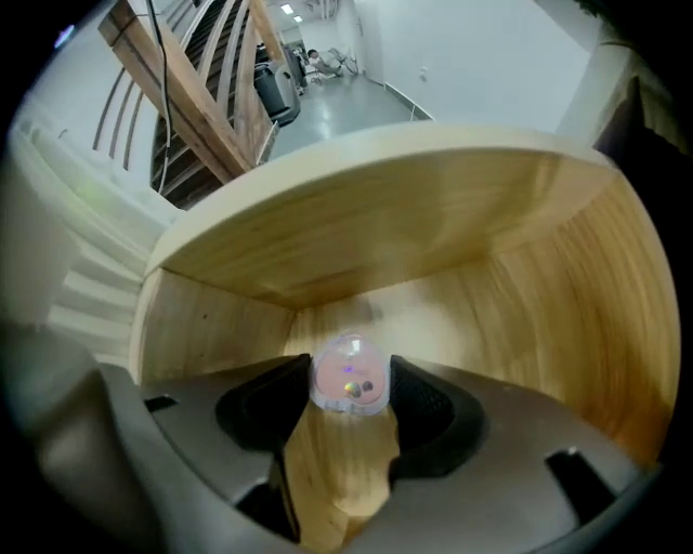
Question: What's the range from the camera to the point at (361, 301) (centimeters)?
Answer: 12.0

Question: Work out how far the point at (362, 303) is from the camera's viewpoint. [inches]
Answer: 4.7

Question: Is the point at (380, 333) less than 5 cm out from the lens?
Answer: No.

